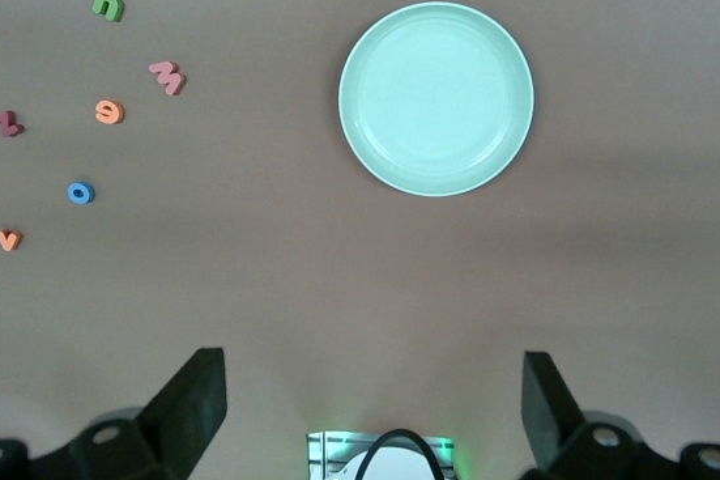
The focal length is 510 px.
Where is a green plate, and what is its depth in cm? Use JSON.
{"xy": [435, 98], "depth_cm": 53.4}
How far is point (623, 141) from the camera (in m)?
0.55
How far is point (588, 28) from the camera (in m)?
0.51
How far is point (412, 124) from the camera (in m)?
0.54
